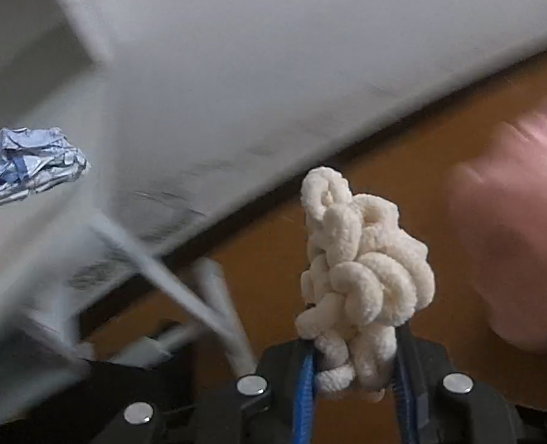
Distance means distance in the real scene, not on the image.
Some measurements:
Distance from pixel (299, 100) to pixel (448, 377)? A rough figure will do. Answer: 91 cm
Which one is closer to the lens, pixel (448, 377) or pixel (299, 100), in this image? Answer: Pixel (448, 377)
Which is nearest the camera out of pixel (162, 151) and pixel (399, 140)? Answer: Pixel (162, 151)
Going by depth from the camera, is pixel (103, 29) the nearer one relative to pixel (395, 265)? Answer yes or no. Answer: No
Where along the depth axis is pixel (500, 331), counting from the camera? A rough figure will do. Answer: 43 cm
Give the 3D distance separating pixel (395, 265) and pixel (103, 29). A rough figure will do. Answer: 78 cm
